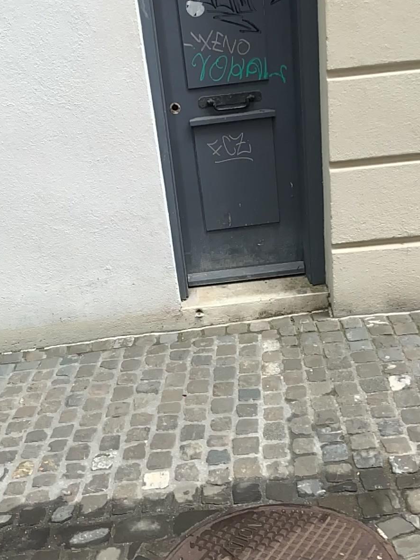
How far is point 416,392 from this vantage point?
287 centimetres

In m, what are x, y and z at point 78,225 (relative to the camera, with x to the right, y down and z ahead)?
(-0.59, -0.24, 3.38)

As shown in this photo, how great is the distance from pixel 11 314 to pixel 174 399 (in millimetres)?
1009

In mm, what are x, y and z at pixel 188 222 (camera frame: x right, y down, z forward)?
(-101, -279, 3635)

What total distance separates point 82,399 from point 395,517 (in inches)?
55.7

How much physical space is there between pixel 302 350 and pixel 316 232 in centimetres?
67

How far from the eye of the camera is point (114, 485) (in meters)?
2.62

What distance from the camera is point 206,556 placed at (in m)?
2.24

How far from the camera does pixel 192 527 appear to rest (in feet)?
7.78

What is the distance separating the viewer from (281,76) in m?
3.36

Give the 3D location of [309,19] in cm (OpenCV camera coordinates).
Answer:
(42, -110, 318)

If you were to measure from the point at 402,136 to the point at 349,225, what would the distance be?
44 centimetres

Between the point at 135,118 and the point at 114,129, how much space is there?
0.10 m

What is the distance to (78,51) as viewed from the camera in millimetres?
3093

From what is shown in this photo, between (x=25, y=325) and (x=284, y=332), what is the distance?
123 cm

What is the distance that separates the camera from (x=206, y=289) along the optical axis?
12.1 ft

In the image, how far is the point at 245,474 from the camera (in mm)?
2584

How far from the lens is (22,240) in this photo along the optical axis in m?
3.42
